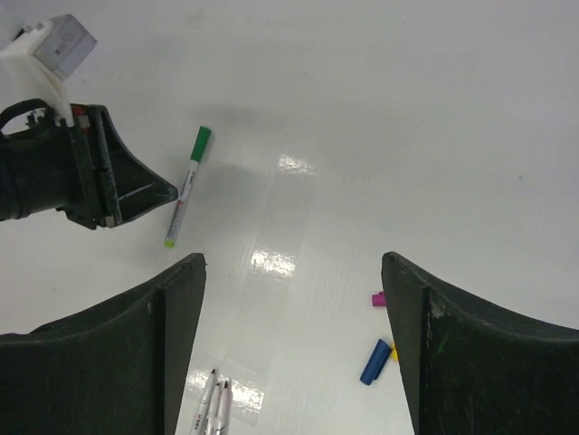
Operator: To drag the blue cap seen at (383, 351) away from the tiny green plastic cap seen at (204, 135), should I pull it rightward in the picture?
A. no B. yes
Robot: B.
Operator: Which half of the photo would you search to find the blue cap seen at (383, 351), right or left?
A. right B. left
Robot: A.
